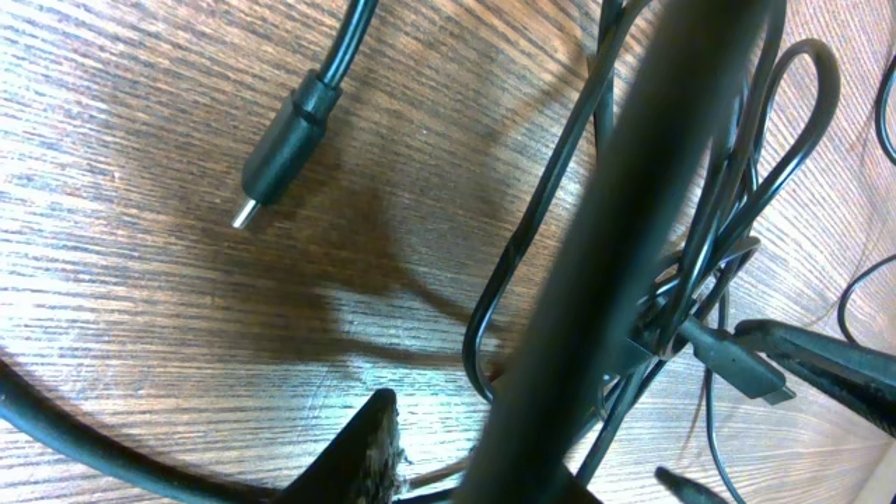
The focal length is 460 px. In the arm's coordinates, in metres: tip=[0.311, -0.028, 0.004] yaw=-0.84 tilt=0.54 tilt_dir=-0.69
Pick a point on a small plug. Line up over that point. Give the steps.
Small plug: at (287, 144)
Going straight down, the gripper lands at: (402, 362)
Error right in the image ~ -0.024 m
Error up in the image ~ 0.056 m
Image right, in the arm's axes = (cos(yaw), sin(yaw)) = (cos(-0.84), sin(-0.84)) = (0.667, -0.745)
Image up, in the arm's axes = (-sin(yaw), cos(yaw)) = (0.745, 0.667)
Move = error right * image right + error up * image up = -0.024 * (0.667, -0.745) + 0.056 * (0.745, 0.667) = (0.026, 0.055) m
Target = tip + move = (0.311, -0.028) + (0.026, 0.055) = (0.337, 0.027) m
Length of the move = sqrt(0.026**2 + 0.055**2) = 0.061 m
Lined up before the move (within 0.02 m)? 0.061 >= 0.02, so no
